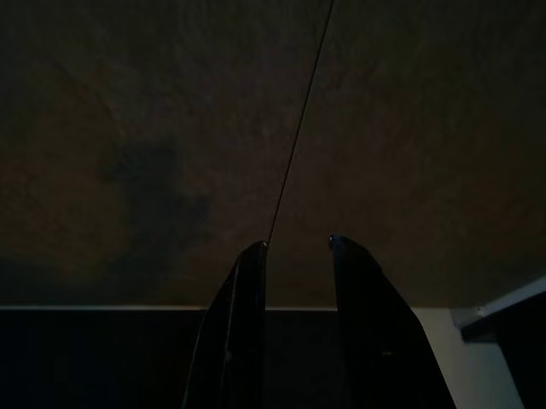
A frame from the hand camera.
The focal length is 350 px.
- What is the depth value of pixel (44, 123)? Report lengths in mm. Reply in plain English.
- Pixel (44, 123) appears at a camera distance of 277 millimetres.
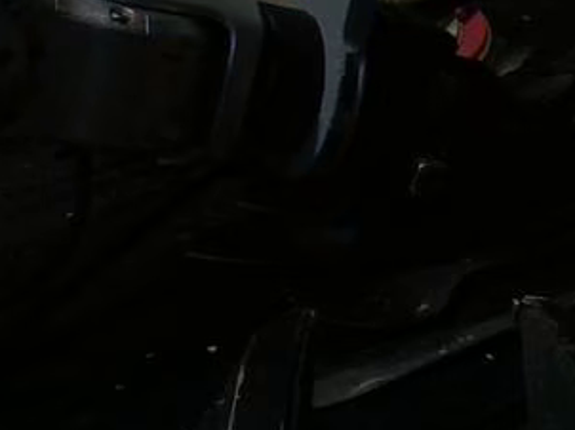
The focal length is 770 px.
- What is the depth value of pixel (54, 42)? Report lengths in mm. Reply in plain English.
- Pixel (54, 42) appears at a camera distance of 211 millimetres.
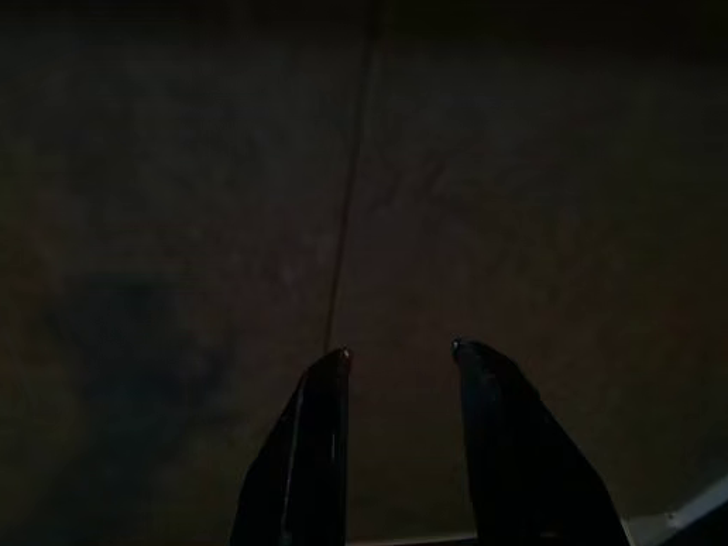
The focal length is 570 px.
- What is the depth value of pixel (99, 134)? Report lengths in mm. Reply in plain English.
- Pixel (99, 134) appears at a camera distance of 241 millimetres.
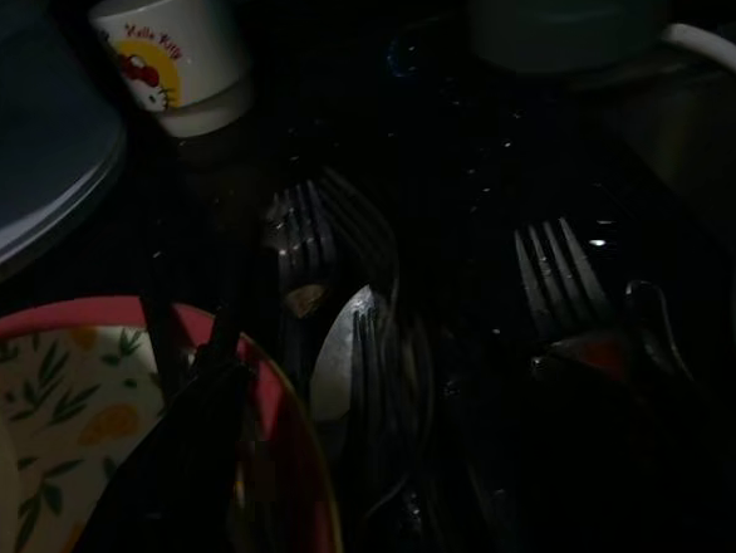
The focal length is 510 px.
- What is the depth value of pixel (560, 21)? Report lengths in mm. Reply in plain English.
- Pixel (560, 21) appears at a camera distance of 261 millimetres.
